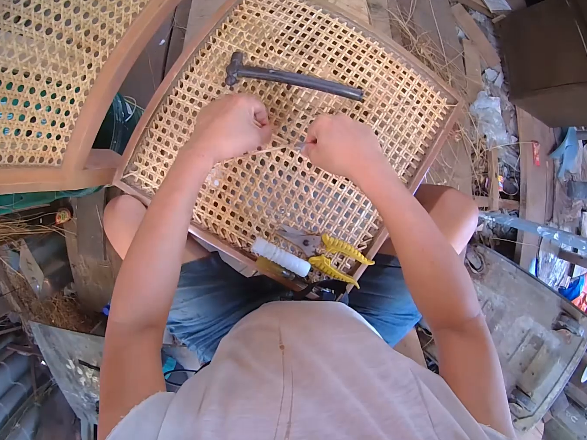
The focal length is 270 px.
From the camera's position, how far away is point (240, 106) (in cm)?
30.9

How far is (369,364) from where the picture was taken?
0.257 m

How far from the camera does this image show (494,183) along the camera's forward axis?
1.025m

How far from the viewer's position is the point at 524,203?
0.998 meters

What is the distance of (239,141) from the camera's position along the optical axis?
319 mm

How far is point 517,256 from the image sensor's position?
1027 millimetres

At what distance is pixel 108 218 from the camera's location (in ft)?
1.260

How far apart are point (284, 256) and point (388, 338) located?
264mm

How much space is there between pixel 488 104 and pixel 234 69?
1272 mm

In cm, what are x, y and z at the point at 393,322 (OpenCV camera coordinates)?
(19.2, 19.5, 45.9)

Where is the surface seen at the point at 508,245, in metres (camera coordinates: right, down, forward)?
(1.198, 0.109, 1.135)

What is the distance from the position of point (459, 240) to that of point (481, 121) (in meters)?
1.040

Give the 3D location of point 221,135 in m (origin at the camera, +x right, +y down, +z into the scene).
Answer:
(-0.085, -0.102, 0.300)

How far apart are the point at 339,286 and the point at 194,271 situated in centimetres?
26.0

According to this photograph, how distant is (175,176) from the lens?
0.275 meters

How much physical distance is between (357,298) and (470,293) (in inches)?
9.67

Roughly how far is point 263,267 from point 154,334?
22.5cm

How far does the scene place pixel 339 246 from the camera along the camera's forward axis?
432 millimetres
